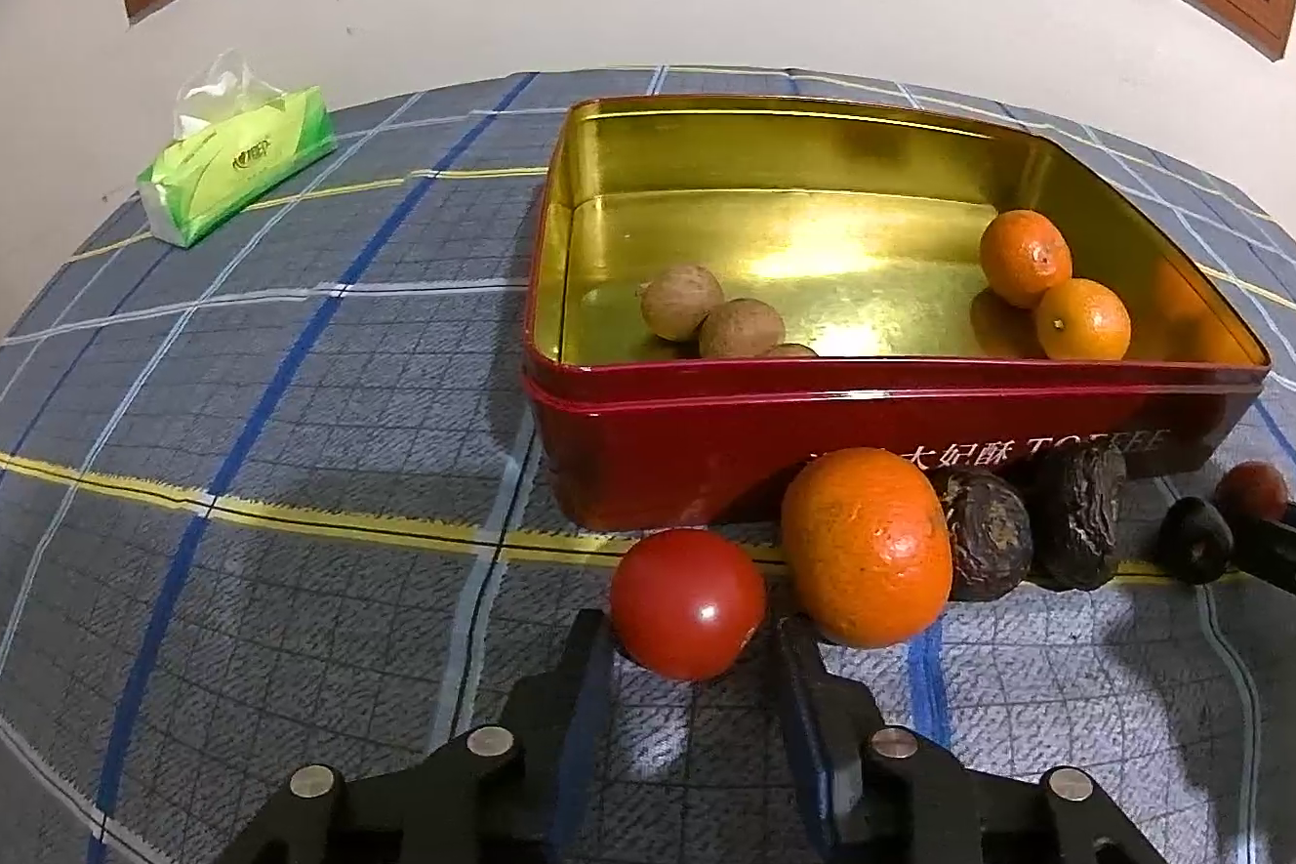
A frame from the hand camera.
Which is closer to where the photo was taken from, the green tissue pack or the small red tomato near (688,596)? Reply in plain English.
The small red tomato, by the look of it.

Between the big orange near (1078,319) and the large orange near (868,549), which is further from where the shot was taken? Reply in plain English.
It's the big orange.

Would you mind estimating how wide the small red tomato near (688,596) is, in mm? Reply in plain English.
Close to 29 millimeters.

